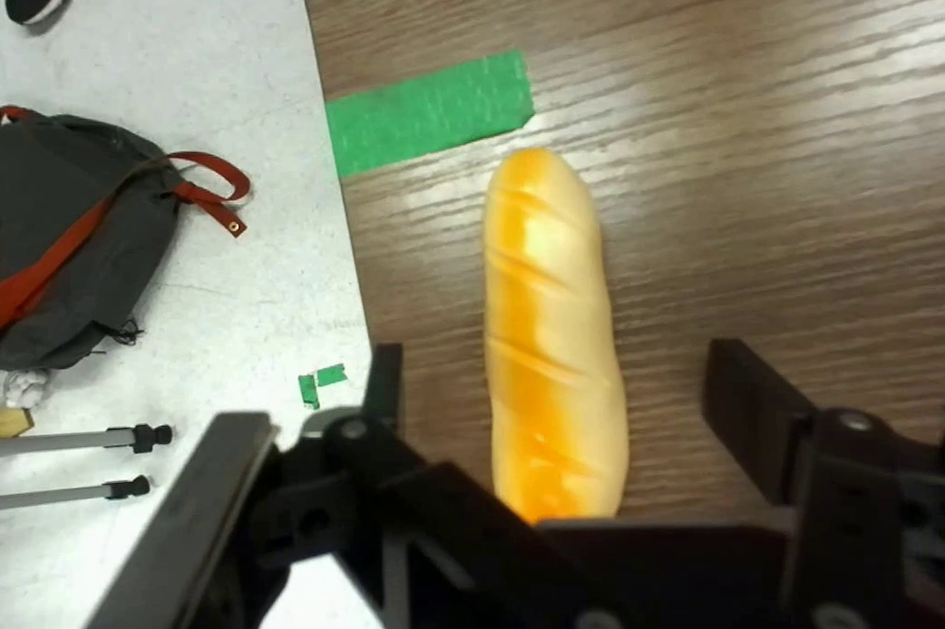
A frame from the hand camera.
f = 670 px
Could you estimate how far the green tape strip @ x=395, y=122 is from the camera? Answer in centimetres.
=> roughly 19.6 cm
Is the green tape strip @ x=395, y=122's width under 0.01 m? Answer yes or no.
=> no
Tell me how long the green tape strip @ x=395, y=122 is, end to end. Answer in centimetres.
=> roughly 6.0 cm
